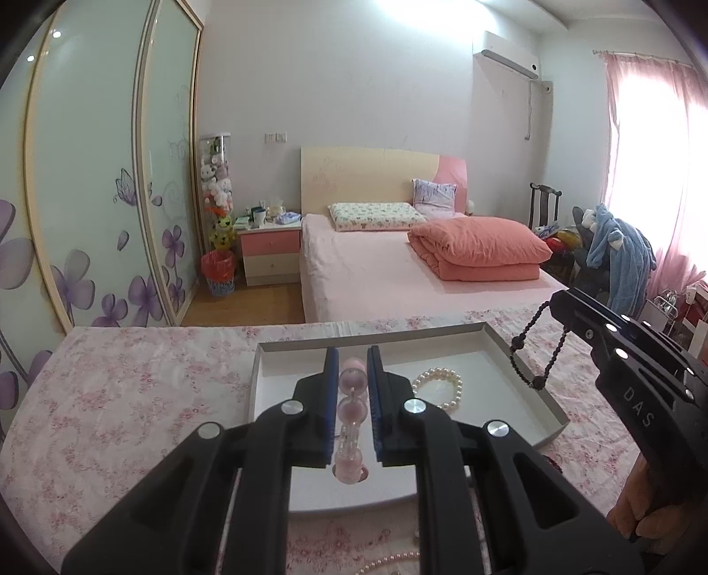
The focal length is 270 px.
Q: In terms of distance to the camera, which is greater: the point at (x=548, y=234) or the point at (x=520, y=171)?
A: The farther one is the point at (x=520, y=171).
Q: From where the camera sits, does the point at (x=328, y=208) lie nearer than the point at (x=217, y=430)? Answer yes or no.
A: No.
Q: How much is the distance from the point at (x=225, y=233) to the point at (x=481, y=136) in centimeters? Roughly is fine.
A: 247 cm
Q: Estimate the real-world distance between the point at (x=216, y=316) and the point at (x=548, y=234). Give it in centimeters. Roughly is fine.
A: Straight line: 276 cm.
Q: the depth at the point at (x=225, y=233) in centimeters? Roughly is fine.
A: Depth: 187 cm.
Q: Estimate the camera's range to the point at (x=481, y=136). Give it in centimeters. Roughly is fine.
A: About 214 cm.
Q: From the viewpoint of this shot, is the point at (x=216, y=316) under 90 cm away? Answer yes or no.
A: No.
Q: Determine the distance from the point at (x=217, y=430) to the point at (x=520, y=171). Give it in centimeters. Roughly is fine.
A: About 327 cm.
